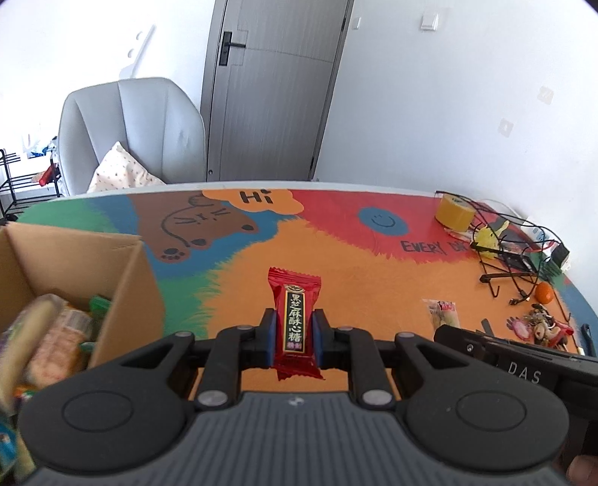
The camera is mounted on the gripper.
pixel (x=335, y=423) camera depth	0.05 m.
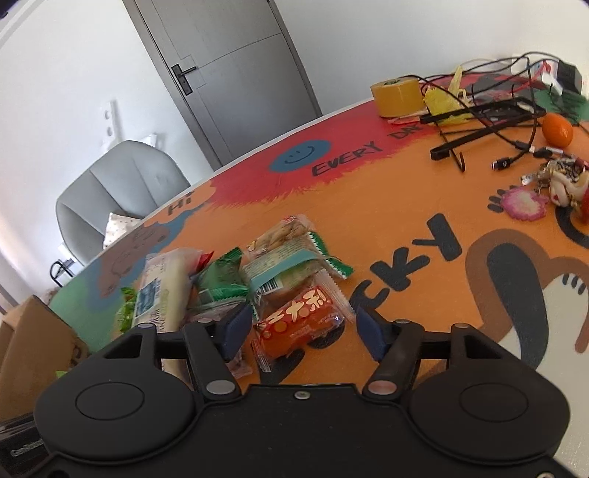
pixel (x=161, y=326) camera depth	0.16 m.
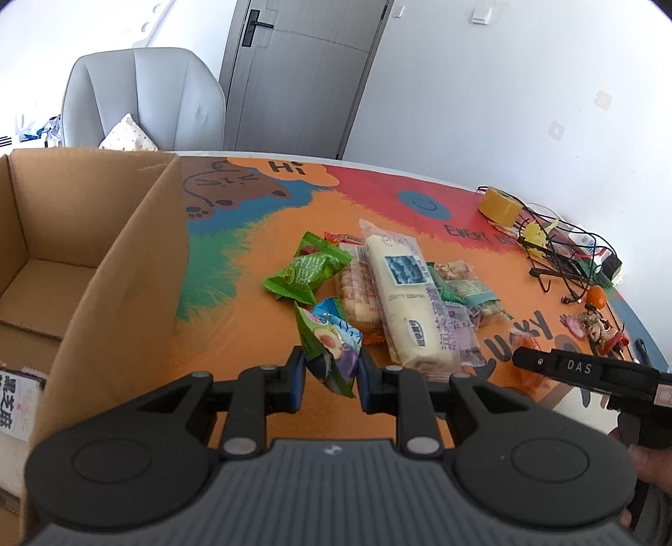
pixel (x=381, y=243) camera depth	0.24 m.
